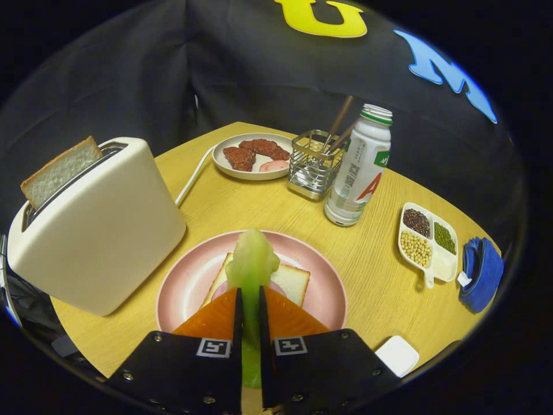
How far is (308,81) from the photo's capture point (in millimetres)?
466

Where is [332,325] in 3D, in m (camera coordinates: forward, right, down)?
(0.157, 0.065, 0.141)

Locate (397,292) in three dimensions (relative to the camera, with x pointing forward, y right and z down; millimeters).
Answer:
(199, 176, 131)

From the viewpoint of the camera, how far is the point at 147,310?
0.534 feet

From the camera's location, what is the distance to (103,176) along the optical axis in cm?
10.8

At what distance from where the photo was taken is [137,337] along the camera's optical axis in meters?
0.129

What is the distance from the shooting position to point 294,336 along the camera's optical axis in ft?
0.238

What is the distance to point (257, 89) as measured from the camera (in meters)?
0.560

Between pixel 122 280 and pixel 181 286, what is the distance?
0.077 metres

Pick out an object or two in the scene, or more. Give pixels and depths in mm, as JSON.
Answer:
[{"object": "square white bread slice", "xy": [292, 282], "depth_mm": 190}]

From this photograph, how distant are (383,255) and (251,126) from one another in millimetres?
618

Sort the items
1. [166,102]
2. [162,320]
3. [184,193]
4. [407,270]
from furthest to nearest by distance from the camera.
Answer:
[166,102]
[184,193]
[407,270]
[162,320]

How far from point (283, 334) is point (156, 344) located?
0.061m

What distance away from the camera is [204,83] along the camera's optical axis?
0.619 meters

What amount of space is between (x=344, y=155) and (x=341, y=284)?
0.177 m

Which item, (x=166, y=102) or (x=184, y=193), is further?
(x=166, y=102)

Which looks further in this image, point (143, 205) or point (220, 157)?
point (220, 157)

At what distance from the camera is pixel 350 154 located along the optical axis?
210 millimetres
